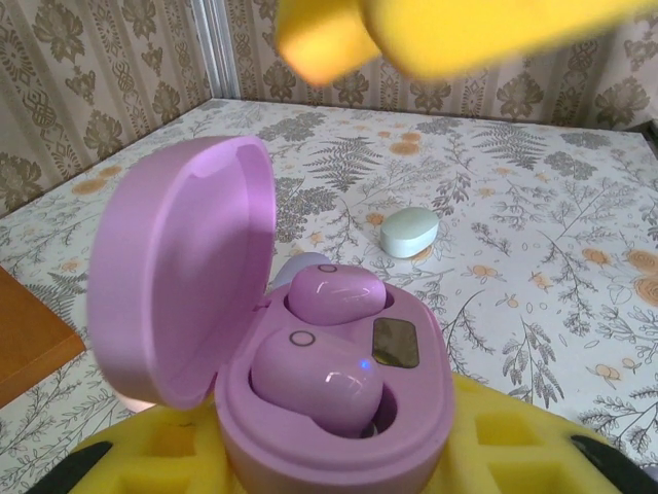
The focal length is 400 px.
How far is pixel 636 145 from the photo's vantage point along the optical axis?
0.520m

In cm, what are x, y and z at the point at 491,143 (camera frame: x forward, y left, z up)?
(54.7, -21.9, 14.3)

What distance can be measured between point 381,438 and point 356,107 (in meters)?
0.740

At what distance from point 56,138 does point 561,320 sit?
1.967ft

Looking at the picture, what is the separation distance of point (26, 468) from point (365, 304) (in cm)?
26.3

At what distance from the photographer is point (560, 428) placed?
6.3cm

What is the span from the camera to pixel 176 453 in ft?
0.219

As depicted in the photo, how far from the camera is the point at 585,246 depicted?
0.364 metres

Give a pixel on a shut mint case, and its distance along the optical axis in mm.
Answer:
(409, 230), 354 mm

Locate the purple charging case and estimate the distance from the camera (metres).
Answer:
(331, 460), 0.051 metres

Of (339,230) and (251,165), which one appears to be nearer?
(251,165)

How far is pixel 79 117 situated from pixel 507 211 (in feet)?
1.813

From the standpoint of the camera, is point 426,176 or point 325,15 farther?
point 426,176

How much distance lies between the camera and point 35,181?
49.3 cm

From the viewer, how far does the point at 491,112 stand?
65.7 centimetres

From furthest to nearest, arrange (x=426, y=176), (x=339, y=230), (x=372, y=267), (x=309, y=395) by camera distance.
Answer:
1. (x=426, y=176)
2. (x=339, y=230)
3. (x=372, y=267)
4. (x=309, y=395)

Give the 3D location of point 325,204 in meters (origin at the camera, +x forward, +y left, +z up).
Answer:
(0.443, 0.008, 0.048)

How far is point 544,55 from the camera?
58.5cm

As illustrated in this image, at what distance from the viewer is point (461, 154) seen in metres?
0.523
